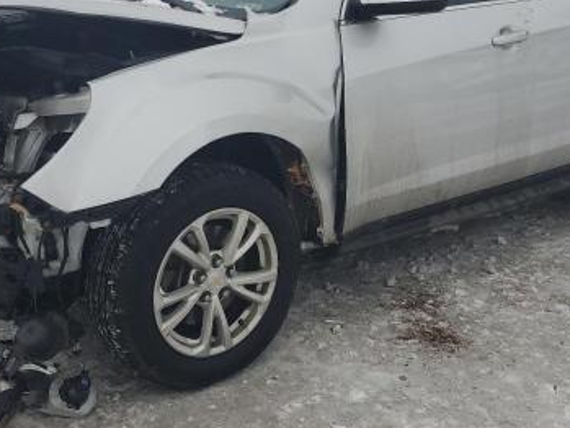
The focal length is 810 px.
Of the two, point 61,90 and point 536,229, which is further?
point 536,229

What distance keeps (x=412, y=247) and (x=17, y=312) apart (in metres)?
2.26

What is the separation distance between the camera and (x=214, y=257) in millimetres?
2891

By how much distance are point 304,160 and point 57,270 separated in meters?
0.99

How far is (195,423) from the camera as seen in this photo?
2809mm

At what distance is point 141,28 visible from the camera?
9.19 ft

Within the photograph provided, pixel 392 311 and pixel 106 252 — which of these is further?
pixel 392 311

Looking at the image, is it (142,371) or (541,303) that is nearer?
(142,371)

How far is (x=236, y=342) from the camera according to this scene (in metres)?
3.02

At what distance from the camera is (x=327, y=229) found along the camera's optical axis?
128 inches

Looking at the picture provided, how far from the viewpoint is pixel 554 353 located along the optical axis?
3.30 metres

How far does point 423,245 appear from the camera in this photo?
4401 mm

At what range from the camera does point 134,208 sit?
2.68 metres

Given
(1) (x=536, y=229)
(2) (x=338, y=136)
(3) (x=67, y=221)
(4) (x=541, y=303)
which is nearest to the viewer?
(3) (x=67, y=221)

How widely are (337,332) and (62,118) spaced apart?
145 cm

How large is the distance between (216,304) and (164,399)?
38 centimetres

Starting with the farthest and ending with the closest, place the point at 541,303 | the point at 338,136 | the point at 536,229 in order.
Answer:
the point at 536,229, the point at 541,303, the point at 338,136

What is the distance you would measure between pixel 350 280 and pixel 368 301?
0.82 feet

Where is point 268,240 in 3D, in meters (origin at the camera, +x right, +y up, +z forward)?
(-0.06, -0.10, 3.01)

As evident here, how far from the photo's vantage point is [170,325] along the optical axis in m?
2.81

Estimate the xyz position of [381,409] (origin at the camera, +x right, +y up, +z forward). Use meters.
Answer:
(0.34, -0.68, 2.90)

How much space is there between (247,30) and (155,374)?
1266 millimetres

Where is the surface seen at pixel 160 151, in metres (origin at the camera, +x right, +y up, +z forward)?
(-0.40, 0.20, 2.64)
